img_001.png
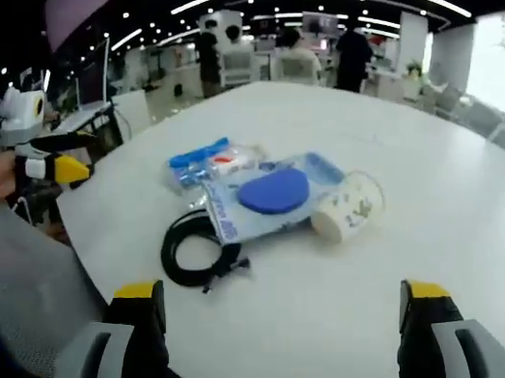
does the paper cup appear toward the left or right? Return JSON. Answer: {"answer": "right"}
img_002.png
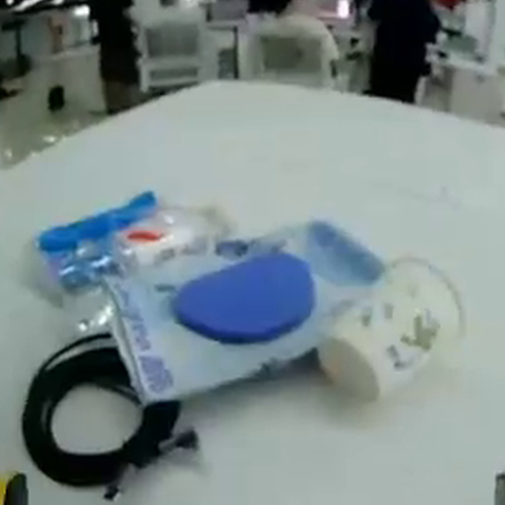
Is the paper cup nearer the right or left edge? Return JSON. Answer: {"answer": "right"}
